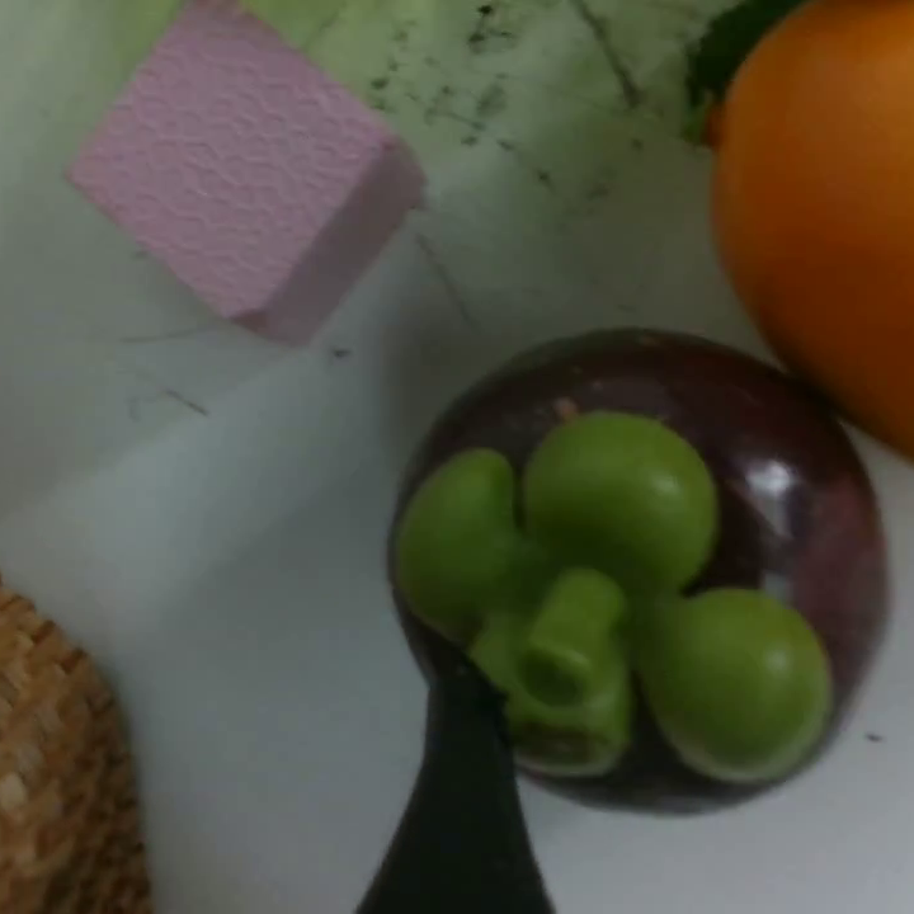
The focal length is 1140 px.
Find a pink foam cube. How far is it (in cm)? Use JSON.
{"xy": [243, 163], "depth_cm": 14.4}
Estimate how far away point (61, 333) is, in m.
0.19
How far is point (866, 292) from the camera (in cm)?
12.5
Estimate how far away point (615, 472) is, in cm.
10.5
